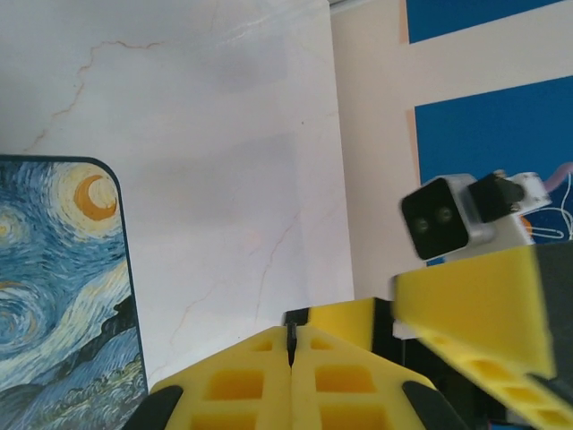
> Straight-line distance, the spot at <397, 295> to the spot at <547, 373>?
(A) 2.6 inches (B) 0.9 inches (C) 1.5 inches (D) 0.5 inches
C
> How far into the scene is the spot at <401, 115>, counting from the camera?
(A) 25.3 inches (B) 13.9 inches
A
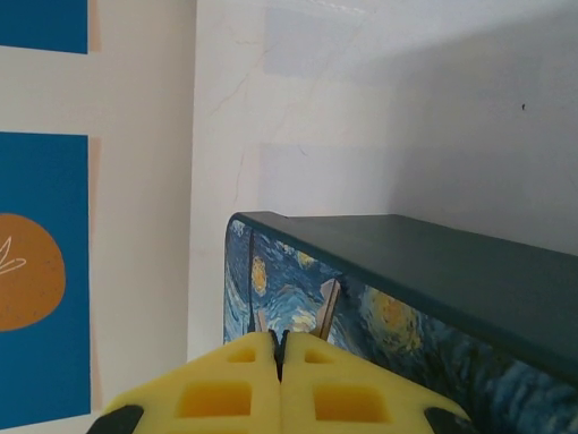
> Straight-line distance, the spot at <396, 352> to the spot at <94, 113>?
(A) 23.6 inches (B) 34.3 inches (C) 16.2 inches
A
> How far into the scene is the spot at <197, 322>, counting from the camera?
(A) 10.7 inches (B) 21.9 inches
B
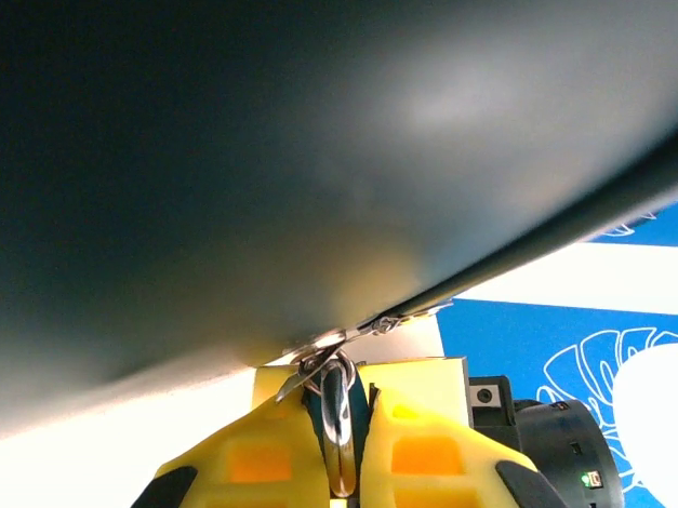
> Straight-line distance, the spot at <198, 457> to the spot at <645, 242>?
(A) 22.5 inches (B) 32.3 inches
B
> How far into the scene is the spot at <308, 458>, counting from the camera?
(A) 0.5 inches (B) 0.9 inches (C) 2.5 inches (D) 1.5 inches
C
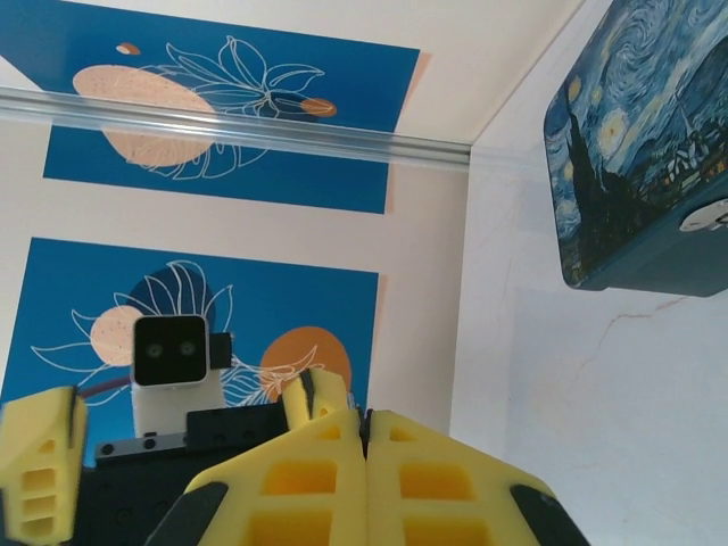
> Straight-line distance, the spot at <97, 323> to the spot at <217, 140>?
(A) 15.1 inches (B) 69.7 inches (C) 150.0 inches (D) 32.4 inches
A
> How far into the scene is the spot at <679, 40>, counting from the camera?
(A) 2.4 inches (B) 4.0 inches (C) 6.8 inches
C
